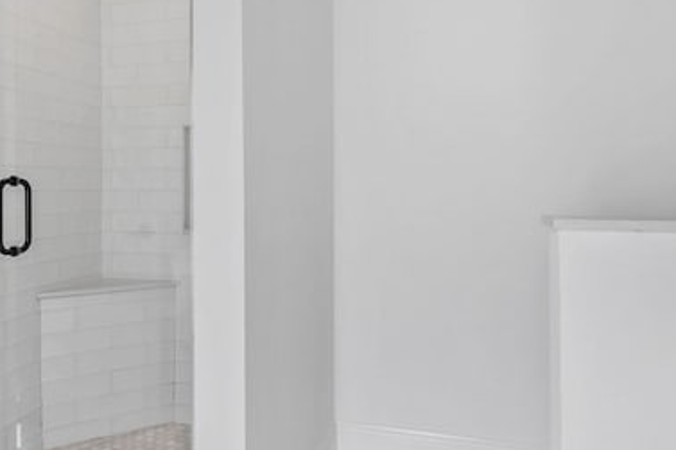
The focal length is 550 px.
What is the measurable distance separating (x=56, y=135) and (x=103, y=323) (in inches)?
27.1

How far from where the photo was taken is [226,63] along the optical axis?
144 cm

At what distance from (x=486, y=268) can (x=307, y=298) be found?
0.78 m

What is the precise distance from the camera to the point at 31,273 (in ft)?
6.29

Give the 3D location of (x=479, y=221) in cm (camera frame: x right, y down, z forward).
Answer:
(58, -2, 236)

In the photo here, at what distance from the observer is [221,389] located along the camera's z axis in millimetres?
1511

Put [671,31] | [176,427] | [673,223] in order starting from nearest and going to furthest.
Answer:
[673,223] < [176,427] < [671,31]

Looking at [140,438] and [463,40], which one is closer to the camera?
[140,438]

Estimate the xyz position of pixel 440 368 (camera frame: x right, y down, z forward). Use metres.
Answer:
(0.42, 0.60, 2.43)

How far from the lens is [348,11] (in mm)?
2390

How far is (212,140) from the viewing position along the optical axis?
147cm

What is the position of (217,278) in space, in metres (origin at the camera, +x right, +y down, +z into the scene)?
(-0.33, 0.14, 1.50)

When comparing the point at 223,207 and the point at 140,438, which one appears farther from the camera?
the point at 140,438

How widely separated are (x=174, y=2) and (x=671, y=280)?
159cm

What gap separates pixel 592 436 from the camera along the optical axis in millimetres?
1421

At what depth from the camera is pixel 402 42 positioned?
2350mm

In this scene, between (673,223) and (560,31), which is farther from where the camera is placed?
(560,31)

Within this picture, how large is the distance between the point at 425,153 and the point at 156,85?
1.16 meters

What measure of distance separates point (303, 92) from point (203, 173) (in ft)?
2.21

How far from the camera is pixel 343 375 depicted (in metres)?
2.53

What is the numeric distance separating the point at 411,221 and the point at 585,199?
685 mm

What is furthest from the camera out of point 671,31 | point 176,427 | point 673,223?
point 671,31

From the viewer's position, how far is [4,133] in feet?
6.06
